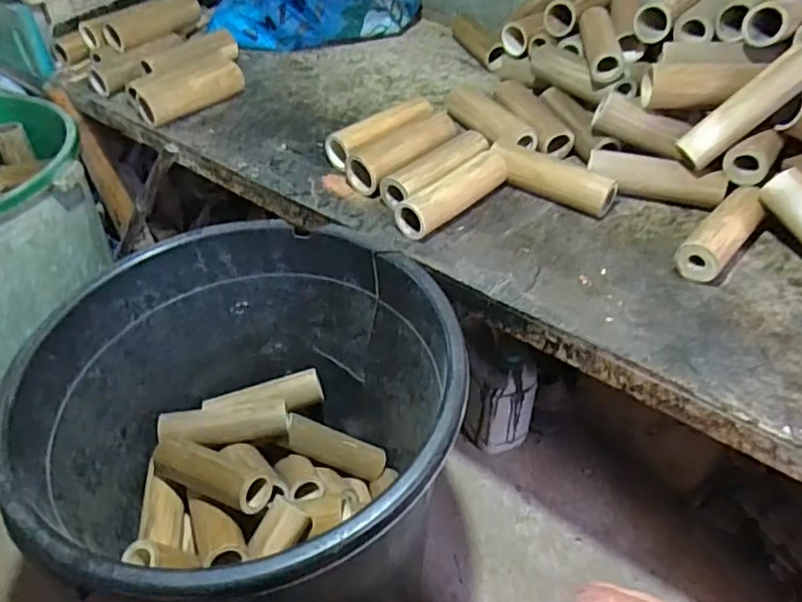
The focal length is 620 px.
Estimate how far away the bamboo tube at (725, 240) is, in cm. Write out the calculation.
Opposite edges: (759, 188), (682, 277)
True span ~ 14.7 cm
Span in the image = sqrt((759 - 682)**2 + (277 - 188)**2) = 118 px
Depth = focal length * true span / span in the image = 620 * 14.7 / 118 = 77.2 cm
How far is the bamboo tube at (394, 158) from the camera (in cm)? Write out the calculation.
Opposite edges: (348, 183), (445, 112)
True span ~ 17.5 cm
Span in the image = sqrt((445 - 348)**2 + (183 - 112)**2) = 120 px
Depth = focal length * true span / span in the image = 620 * 17.5 / 120 = 90.4 cm
